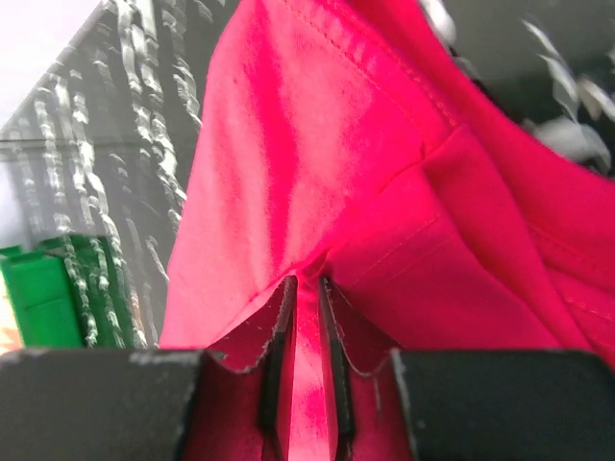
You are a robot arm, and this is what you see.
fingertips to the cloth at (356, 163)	5.3 centimeters
